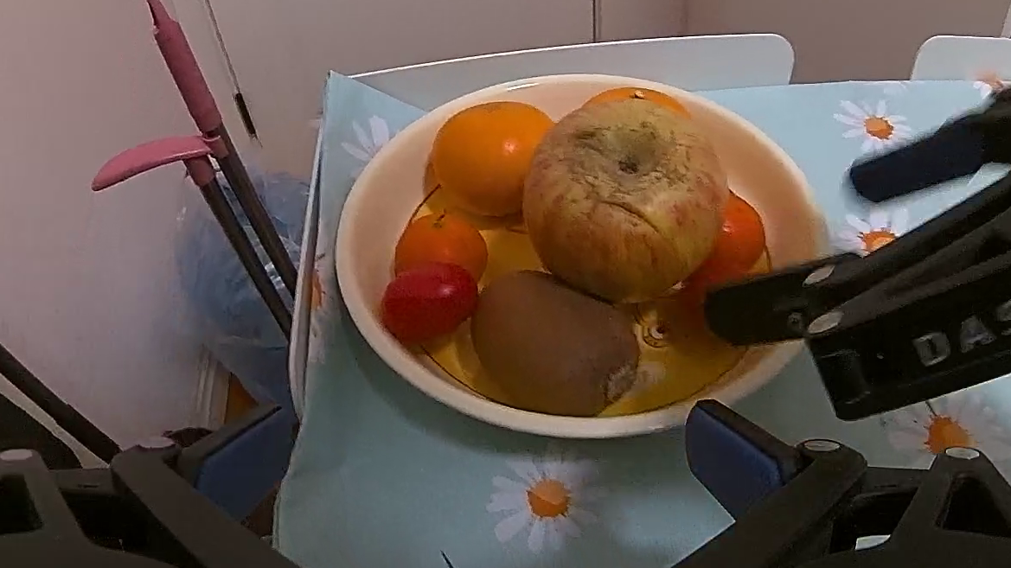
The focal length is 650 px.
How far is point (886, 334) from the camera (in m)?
0.10
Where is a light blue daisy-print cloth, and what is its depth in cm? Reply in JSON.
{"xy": [402, 494], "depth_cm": 21.7}
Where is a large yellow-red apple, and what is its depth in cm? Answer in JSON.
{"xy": [623, 181], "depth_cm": 19.9}
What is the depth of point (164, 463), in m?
0.09
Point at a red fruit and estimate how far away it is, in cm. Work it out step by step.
Location: (431, 298)
Edge pixels: (381, 316), (476, 285)
Size in pixels = sqrt((476 - 381)**2 + (316 - 285)**2) = 100 px
True size ~ 3.5 cm
Depth = focal length * true size / size in pixels = 650 * 3.5 / 100 = 22.8 cm
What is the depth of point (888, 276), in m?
0.11
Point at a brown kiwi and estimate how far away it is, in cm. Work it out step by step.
Location: (551, 345)
Edge pixels: (475, 310), (629, 388)
Size in pixels = sqrt((629 - 475)**2 + (388 - 310)**2) = 173 px
True size ~ 5.8 cm
Depth = focal length * true size / size in pixels = 650 * 5.8 / 173 = 21.8 cm
